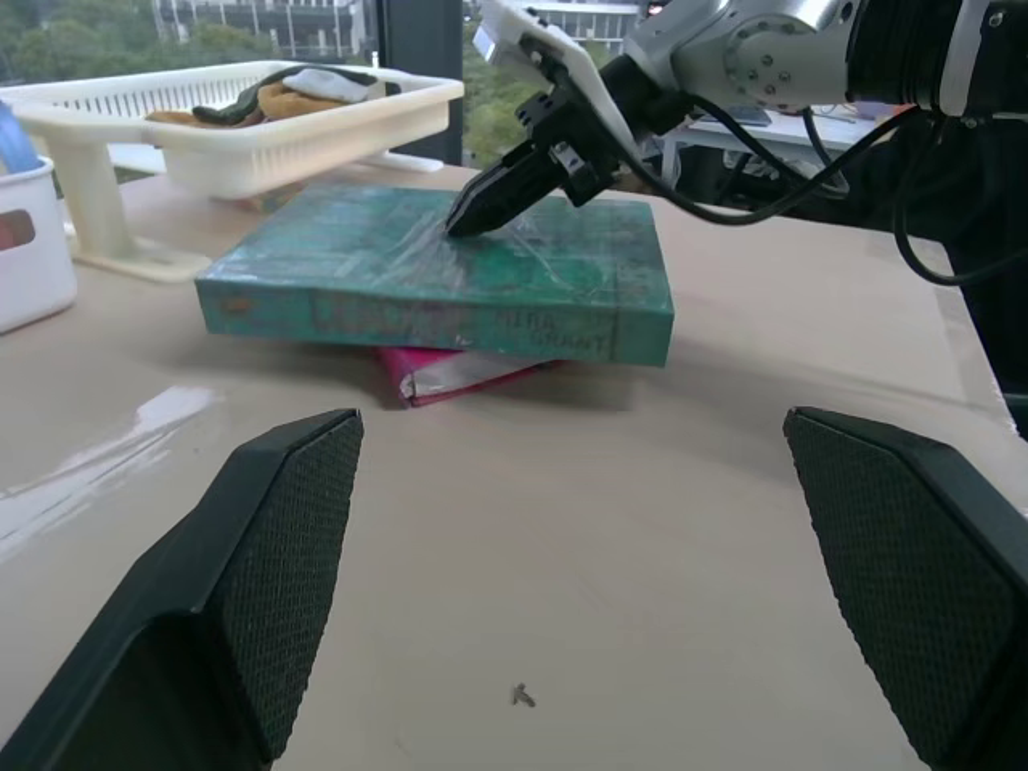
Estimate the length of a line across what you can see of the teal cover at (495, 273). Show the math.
Actual span ~ 22.9 cm
Opposite edges: (223, 258), (667, 284)
Apparent span = sqrt((667 - 223)**2 + (284 - 258)**2) = 445 px
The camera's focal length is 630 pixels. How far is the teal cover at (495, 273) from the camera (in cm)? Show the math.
Distance from the camera = focal length * actual span / apparent span = 630 * 22.9 / 445 = 32.4 cm
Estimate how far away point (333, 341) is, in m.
0.322
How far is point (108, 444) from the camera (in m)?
0.273
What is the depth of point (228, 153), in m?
0.411
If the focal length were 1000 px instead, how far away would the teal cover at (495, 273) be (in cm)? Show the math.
Distance from the camera = focal length * actual span / apparent span = 1000 * 22.9 / 445 = 51.5 cm
